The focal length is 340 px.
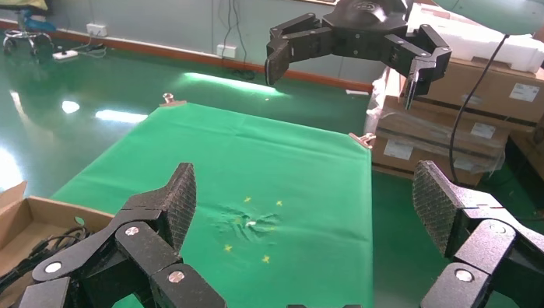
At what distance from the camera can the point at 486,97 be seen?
5.221 ft

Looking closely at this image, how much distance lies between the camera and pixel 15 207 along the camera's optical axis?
0.55 m

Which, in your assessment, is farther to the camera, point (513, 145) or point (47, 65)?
point (47, 65)

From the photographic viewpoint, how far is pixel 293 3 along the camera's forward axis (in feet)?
9.29

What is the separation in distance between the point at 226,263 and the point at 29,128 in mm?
2255

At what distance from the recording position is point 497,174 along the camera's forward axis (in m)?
2.12

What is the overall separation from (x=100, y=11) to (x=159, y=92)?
4.214ft

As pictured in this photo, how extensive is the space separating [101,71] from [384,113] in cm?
248.8

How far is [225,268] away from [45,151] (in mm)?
1965

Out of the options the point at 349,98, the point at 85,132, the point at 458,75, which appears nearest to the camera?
the point at 458,75

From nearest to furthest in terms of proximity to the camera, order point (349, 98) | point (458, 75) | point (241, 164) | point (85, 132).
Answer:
1. point (241, 164)
2. point (458, 75)
3. point (85, 132)
4. point (349, 98)

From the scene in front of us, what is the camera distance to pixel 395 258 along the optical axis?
152.7cm

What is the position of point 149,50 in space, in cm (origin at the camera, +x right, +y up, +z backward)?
(-120.3, 102.7, -338.1)

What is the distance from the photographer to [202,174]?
2.352ft

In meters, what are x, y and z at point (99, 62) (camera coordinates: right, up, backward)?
(-1.596, 0.847, -3.177)

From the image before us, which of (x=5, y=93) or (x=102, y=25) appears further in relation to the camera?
(x=102, y=25)

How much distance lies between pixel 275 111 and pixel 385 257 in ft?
4.72

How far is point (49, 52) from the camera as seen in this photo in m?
3.31

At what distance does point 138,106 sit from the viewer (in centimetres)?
252.7

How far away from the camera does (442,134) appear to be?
1.76m

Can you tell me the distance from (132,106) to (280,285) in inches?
92.25

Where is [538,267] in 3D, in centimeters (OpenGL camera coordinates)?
(7.7, -3.3, -9.4)
